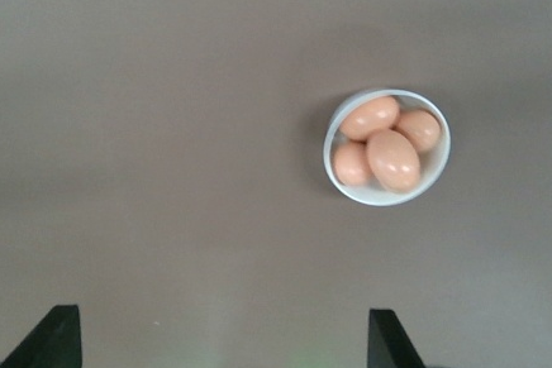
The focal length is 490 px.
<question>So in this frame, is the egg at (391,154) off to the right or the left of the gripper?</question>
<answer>right</answer>
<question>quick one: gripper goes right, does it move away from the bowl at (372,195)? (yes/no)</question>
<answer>no</answer>
